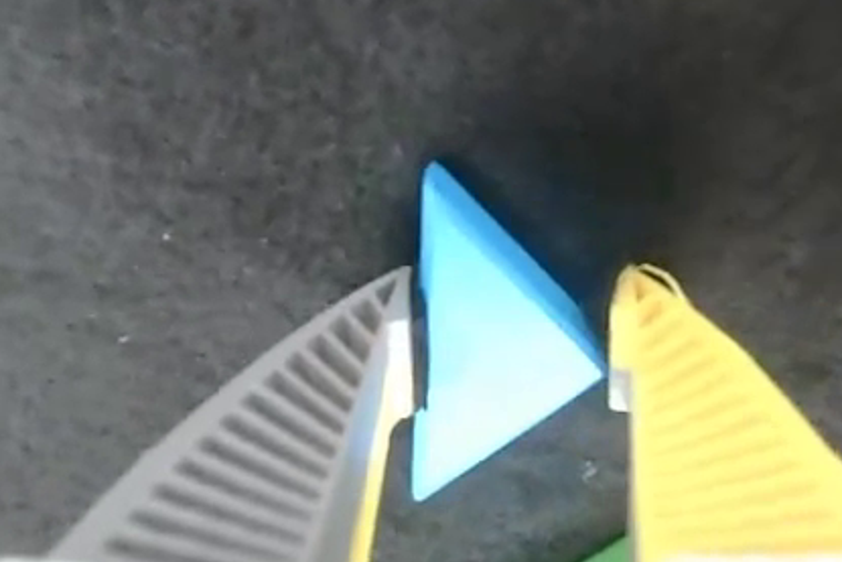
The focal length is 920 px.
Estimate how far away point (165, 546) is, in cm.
7.8
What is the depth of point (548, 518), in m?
0.126
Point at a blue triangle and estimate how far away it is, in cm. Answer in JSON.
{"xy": [514, 352], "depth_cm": 10.5}
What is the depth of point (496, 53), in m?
0.097
